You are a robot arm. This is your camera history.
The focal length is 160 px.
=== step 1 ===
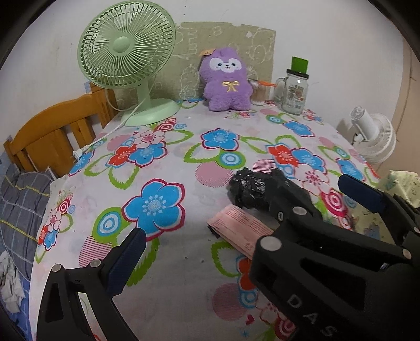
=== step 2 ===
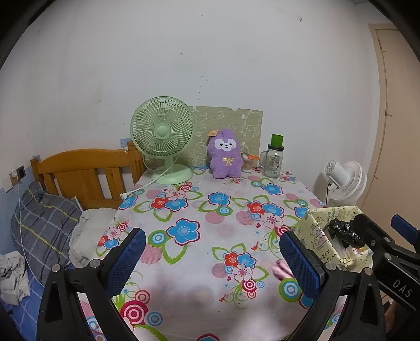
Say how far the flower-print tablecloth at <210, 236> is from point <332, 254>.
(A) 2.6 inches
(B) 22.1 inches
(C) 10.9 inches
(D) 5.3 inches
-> (C)
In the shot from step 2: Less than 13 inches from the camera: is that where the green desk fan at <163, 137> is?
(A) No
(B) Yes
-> (A)
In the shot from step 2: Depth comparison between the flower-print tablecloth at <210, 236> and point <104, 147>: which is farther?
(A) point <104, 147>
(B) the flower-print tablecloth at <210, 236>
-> (A)
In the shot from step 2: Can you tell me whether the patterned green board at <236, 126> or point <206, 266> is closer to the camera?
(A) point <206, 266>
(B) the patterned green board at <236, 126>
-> (A)
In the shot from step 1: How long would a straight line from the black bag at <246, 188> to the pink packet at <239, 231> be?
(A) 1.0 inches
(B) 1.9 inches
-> (B)
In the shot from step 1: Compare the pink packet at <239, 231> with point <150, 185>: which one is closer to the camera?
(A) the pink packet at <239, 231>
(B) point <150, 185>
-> (A)
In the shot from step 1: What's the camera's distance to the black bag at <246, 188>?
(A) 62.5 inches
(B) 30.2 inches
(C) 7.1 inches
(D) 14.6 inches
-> (C)
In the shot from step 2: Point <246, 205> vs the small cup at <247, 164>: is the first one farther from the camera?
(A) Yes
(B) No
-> (B)
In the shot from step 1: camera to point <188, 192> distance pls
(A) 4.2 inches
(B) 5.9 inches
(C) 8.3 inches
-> (C)
